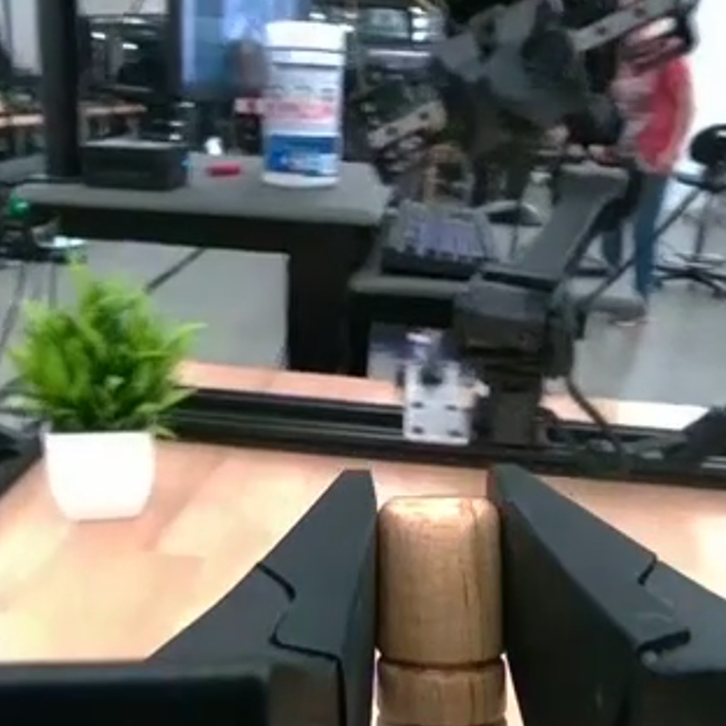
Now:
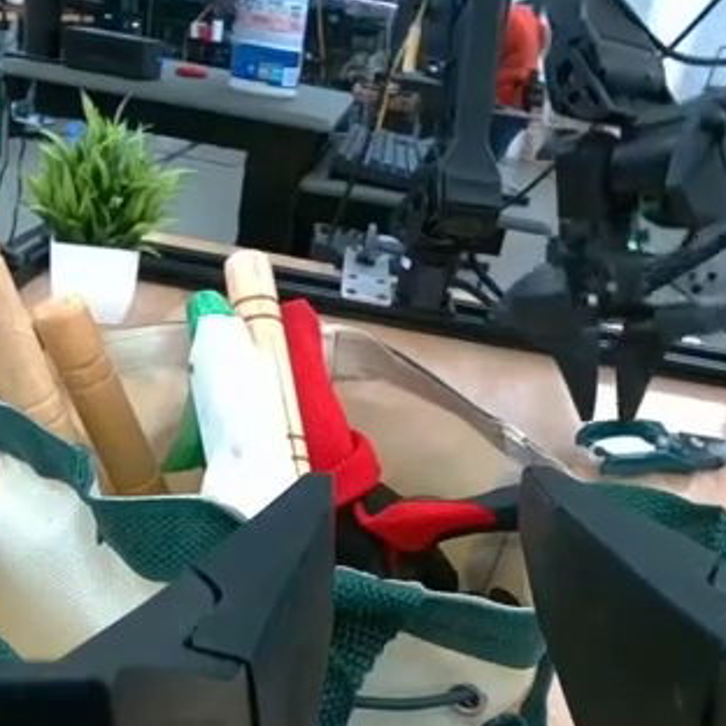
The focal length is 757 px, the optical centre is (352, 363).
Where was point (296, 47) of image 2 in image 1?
[330, 131]
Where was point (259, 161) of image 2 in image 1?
[301, 264]
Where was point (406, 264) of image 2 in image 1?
[480, 388]
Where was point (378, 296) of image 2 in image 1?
[450, 433]
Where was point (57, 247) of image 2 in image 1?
[51, 440]
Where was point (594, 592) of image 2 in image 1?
on the gripper
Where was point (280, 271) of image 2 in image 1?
[331, 406]
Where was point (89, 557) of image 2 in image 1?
out of view
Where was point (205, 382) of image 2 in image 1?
out of view
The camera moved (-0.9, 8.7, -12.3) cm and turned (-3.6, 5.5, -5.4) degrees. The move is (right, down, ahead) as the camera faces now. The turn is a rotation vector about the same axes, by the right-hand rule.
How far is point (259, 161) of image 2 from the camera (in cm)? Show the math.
Match in image 1: (301, 264)
Lens distortion: small
With the camera's turn undone = (301, 264) rotated by (3.6, -5.5, 5.4) degrees = (239, 206)
Disparity in y = 206 - 161 = 45 px
Pixels from centre = 206 - 363 = -157 px
Depth = (focal length · move down - pixels from centre · move ahead) / disparity = (757 · 8.7 - (-157) · (-12.3)) / 45 = (6585.9 - 1931.1) / 45 = 4654.8 / 45 = 103.4 cm
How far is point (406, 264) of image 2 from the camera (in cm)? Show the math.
Match in image 1: (480, 388)
Lens distortion: small
With the camera's turn undone = (480, 388) rotated by (3.6, -5.5, 5.4) degrees = (406, 349)
Disparity in y = 349 - 264 = 85 px
Pixels from centre = 349 - 363 = -14 px
Depth = (focal length · move down - pixels from centre · move ahead) / disparity = (757 · 8.7 - (-14) · (-12.3)) / 85 = (6585.9 - 172.2) / 85 = 6413.7 / 85 = 75.5 cm
